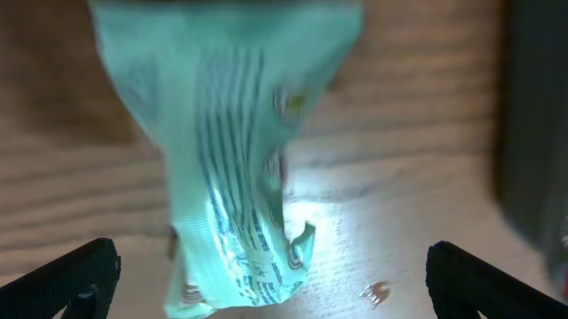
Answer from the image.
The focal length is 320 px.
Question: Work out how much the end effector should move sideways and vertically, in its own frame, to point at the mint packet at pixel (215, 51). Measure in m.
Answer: It's 0.015m to the left and 0.057m up.

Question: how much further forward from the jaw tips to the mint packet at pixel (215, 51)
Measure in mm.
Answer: That'd be 20mm.

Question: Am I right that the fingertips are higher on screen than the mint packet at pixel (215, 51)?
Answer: No.

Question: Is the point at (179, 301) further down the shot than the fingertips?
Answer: Yes.

